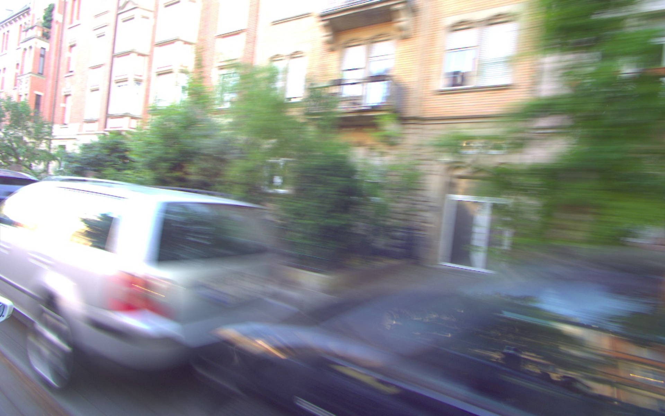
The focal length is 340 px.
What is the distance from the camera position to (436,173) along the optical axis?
10.9 m

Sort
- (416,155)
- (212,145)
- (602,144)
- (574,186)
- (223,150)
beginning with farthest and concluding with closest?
(416,155)
(223,150)
(212,145)
(574,186)
(602,144)

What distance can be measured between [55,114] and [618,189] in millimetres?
33821

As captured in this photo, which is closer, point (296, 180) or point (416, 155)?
point (296, 180)

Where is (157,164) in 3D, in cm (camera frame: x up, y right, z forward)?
(121, -425, 821)

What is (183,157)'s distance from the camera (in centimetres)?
811

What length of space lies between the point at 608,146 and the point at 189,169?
7.34 m

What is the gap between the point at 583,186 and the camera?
12.6 feet

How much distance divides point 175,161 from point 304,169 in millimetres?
3838

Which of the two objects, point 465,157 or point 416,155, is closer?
point 465,157

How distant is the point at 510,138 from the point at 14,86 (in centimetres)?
4256

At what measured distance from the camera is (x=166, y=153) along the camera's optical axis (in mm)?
7988

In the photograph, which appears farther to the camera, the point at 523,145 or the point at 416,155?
the point at 416,155

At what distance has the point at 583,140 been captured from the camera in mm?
3790

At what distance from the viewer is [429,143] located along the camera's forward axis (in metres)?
3.76

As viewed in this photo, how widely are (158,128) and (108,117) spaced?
1578 centimetres

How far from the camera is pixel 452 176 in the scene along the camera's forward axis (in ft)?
35.7

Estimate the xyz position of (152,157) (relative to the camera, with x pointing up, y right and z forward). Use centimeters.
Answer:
(136, -433, 815)

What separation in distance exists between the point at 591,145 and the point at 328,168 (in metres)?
3.60

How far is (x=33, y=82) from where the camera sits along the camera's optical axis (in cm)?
2607

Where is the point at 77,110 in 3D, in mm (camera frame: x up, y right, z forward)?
(7264, -18185, 24212)

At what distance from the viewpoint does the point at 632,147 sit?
3436mm

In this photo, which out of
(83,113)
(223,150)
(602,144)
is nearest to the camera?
(602,144)
